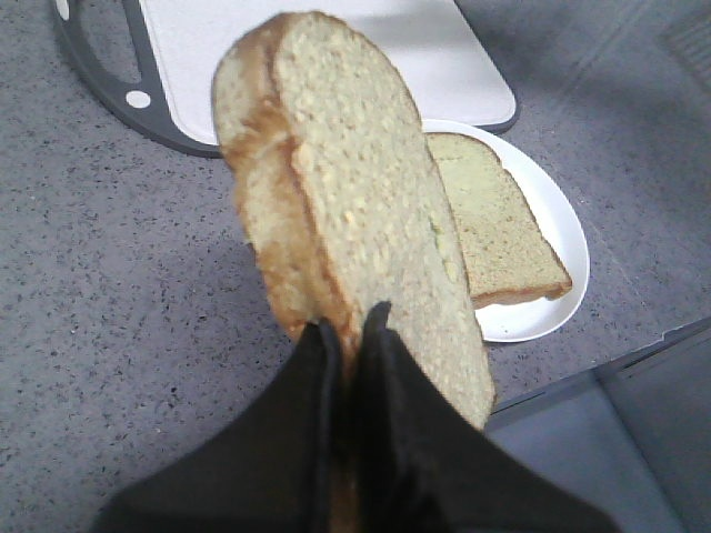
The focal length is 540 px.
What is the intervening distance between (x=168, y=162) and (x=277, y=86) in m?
0.26

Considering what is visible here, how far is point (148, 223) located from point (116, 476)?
14.0 cm

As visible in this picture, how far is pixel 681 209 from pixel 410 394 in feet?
1.62

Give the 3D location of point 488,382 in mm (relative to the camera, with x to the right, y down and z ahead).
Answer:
(45, 48, 187)

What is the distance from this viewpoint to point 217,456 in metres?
0.07

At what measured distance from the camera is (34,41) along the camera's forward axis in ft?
1.21

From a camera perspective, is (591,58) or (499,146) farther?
(591,58)

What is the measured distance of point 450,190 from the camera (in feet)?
1.27

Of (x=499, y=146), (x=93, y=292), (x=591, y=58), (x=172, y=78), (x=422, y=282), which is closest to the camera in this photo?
(x=422, y=282)

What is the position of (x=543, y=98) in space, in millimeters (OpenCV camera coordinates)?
(178, -136, 520)

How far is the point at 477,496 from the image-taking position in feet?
0.20

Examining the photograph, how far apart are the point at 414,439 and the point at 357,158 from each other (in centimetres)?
7.9

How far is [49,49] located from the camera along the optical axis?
371 mm

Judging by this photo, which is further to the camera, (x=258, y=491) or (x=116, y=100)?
(x=116, y=100)

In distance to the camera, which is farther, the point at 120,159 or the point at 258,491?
the point at 120,159

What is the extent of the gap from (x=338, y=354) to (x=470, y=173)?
0.32 meters

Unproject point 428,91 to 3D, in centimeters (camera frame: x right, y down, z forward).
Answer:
(6.1, -12.7, 46.2)

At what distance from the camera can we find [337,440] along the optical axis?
108 mm

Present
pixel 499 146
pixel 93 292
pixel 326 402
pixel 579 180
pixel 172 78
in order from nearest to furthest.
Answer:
pixel 326 402 < pixel 93 292 < pixel 172 78 < pixel 499 146 < pixel 579 180

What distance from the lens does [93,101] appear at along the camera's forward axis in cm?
35.9

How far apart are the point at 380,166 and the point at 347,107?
0.060ft

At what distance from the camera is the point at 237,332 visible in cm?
30.6

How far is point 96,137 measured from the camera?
345mm
